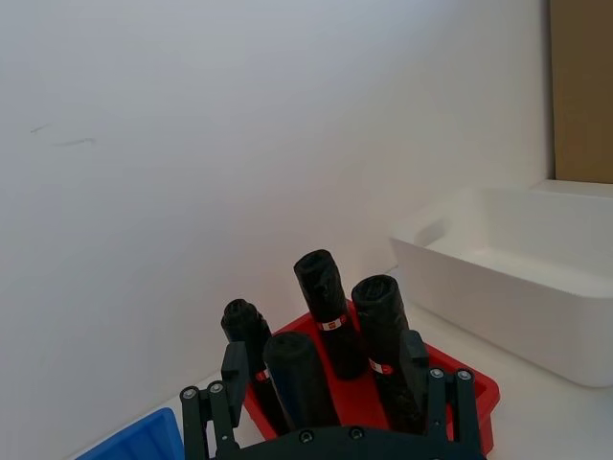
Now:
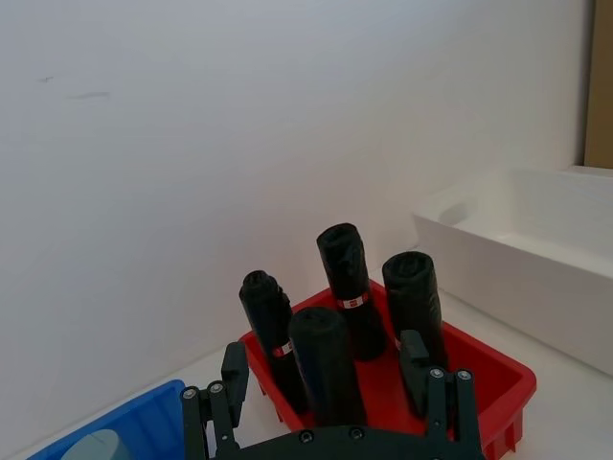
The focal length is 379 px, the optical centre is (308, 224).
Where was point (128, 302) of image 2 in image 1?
[117, 334]
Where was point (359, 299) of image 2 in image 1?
[337, 321]
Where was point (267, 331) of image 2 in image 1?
[249, 356]
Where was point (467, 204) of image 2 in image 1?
[442, 223]
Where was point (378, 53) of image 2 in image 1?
[348, 86]
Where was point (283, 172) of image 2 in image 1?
[262, 201]
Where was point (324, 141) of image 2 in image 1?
[301, 170]
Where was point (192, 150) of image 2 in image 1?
[175, 187]
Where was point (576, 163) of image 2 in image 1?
[547, 177]
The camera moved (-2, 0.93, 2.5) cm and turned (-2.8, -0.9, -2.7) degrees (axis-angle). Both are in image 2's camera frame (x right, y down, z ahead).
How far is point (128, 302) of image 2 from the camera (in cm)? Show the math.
Same point in image 1: (117, 334)
Lens distortion: small
With the camera's turn undone = (117, 334) rotated by (2.8, 0.9, 2.7) degrees = (122, 305)
Disparity in x = 122 - 128 = -6 px, too small to triangulate
Estimated depth ≈ 45.6 cm
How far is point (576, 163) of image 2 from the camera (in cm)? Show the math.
Same point in image 1: (547, 177)
Lens distortion: small
With the camera's turn undone = (547, 177) rotated by (2.8, 0.9, 2.7) degrees = (559, 169)
Disparity in x = 559 - 576 = -17 px
Pixels from centre = 559 - 308 = 251 px
Depth = (focal length × move right - pixels from centre × move ahead) / disparity = (379 × (-2) - 251 × 2.5) / (-17) = (-758 - 627.5) / (-17) = -1385.5 / (-17) = 81.5 cm
